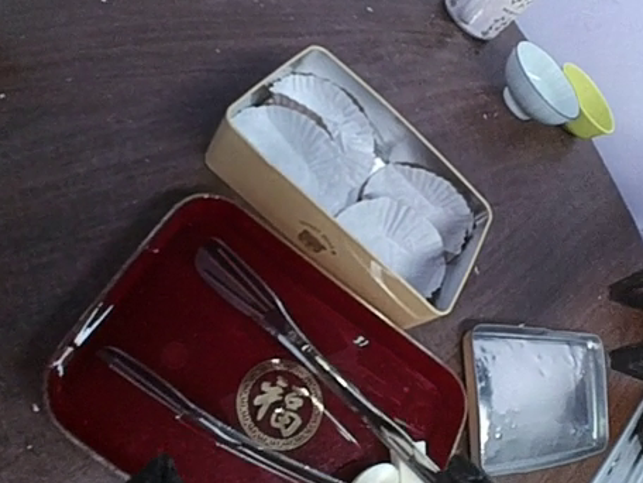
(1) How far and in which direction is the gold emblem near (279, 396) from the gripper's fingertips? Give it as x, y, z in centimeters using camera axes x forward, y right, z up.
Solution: [17.9, -1.6, -4.3]
